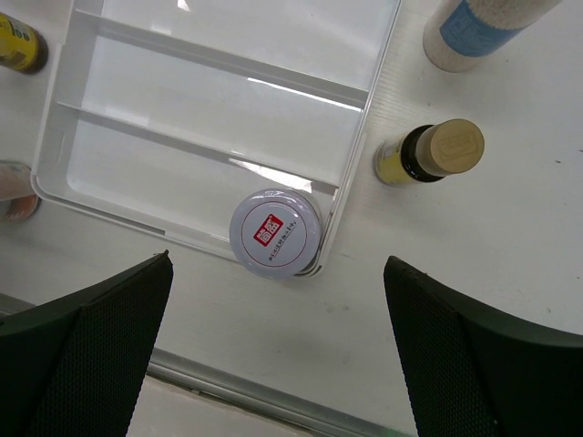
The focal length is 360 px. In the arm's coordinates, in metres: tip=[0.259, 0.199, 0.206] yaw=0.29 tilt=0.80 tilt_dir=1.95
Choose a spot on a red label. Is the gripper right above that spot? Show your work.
Red label: at (271, 225)
Where the gripper would land: (294, 236)
Gap right in the image ≈ -0.015 m
Gap up in the image ≈ 0.008 m
Image right, in the arm's axes = (cos(yaw), sin(yaw)) = (cos(0.29), sin(0.29)) = (0.958, 0.286)
Image up, in the arm's axes = (-sin(yaw), cos(yaw)) = (-0.286, 0.958)
Move = gap right × image right + gap up × image up = -0.015 × (0.958, 0.286) + 0.008 × (-0.286, 0.958) = (-0.017, 0.003) m
New position = tip + move = (0.259, 0.199) + (-0.017, 0.003) = (0.242, 0.202) m
Length of the move = √((-0.017)² + 0.003²) = 0.017 m
Lined up (within 0.02 m)? 0.017 < 0.02, so yes
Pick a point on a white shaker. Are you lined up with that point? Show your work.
White shaker: at (466, 31)
Where the gripper would land: (294, 236)
Gap right in the image ≈ 0.116 m
Gap up in the image ≈ 0.143 m
Image right, in the arm's axes = (cos(yaw), sin(yaw)) = (cos(0.29), sin(0.29)) = (0.958, 0.286)
Image up, in the arm's axes = (-sin(yaw), cos(yaw)) = (-0.286, 0.958)
Move = gap right × image right + gap up × image up = 0.116 × (0.958, 0.286) + 0.143 × (-0.286, 0.958) = (0.070, 0.170) m
New position = tip + move = (0.259, 0.199) + (0.070, 0.170) = (0.329, 0.369) m
Length of the move = √(0.070² + 0.170²) = 0.184 m
Lined up (within 0.02 m)? 0.184 ≥ 0.02, so no
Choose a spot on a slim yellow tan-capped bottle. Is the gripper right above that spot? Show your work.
Slim yellow tan-capped bottle: at (23, 45)
Where the gripper would land: (294, 236)
Gap right in the image ≈ -0.251 m
Gap up in the image ≈ 0.157 m
Image right, in the arm's axes = (cos(yaw), sin(yaw)) = (cos(0.29), sin(0.29)) = (0.958, 0.286)
Image up, in the arm's axes = (-sin(yaw), cos(yaw)) = (-0.286, 0.958)
Move = gap right × image right + gap up × image up = -0.251 × (0.958, 0.286) + 0.157 × (-0.286, 0.958) = (-0.285, 0.079) m
New position = tip + move = (0.259, 0.199) + (-0.285, 0.079) = (-0.026, 0.278) m
Length of the move = √((-0.285)² + 0.079²) = 0.296 m
Lined up (within 0.02 m)? 0.296 ≥ 0.02, so no
